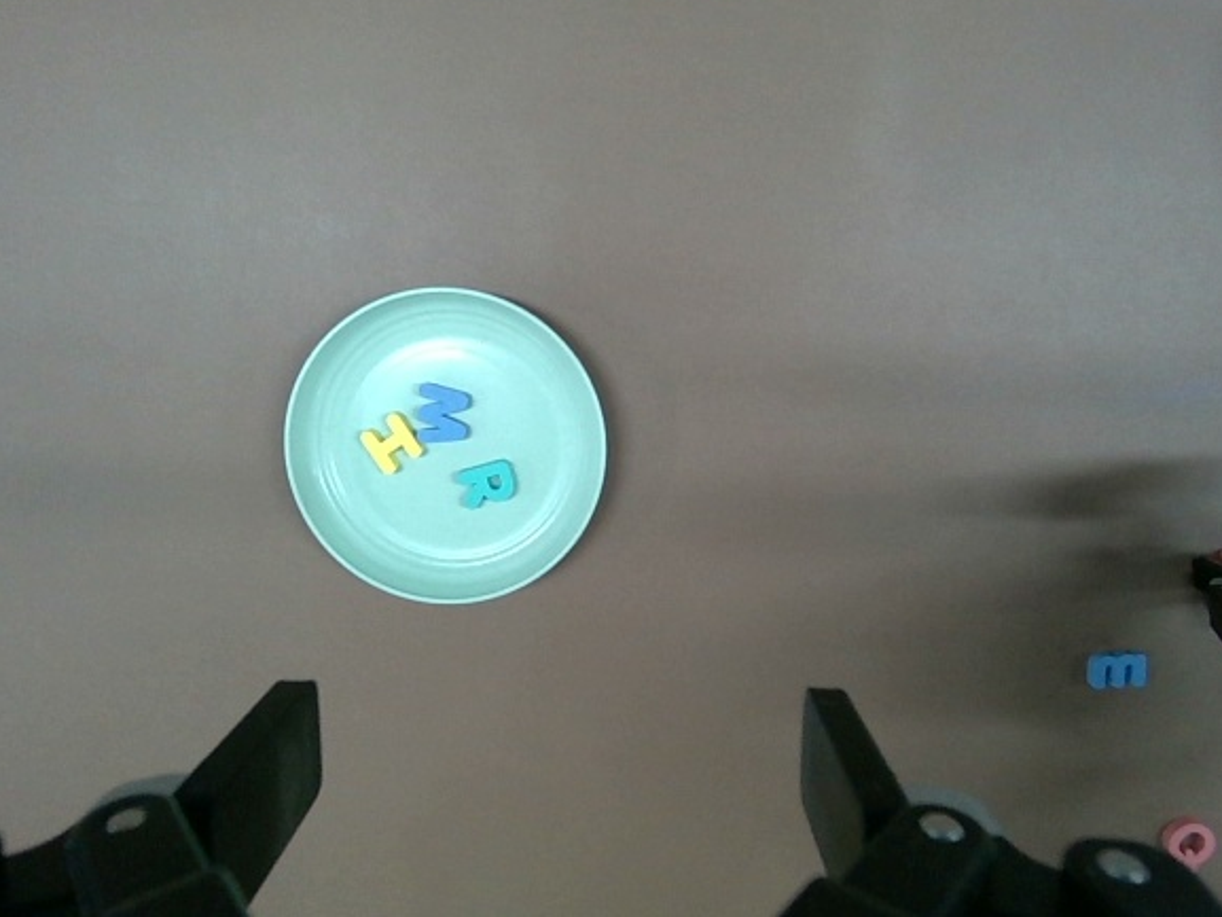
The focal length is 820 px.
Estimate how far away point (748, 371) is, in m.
0.529
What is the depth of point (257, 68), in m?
0.498
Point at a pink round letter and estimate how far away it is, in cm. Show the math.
Pixel: (1191, 837)
Endpoints: (1170, 822), (1208, 859)
Span in the image = sqrt((1208 - 1170)^2 + (859 - 822)^2) = 53 px
True span: about 3.8 cm
Depth = focal length * true span / span in the image = 820 * 3.8 / 53 = 58.8 cm
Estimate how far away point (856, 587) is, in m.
0.552
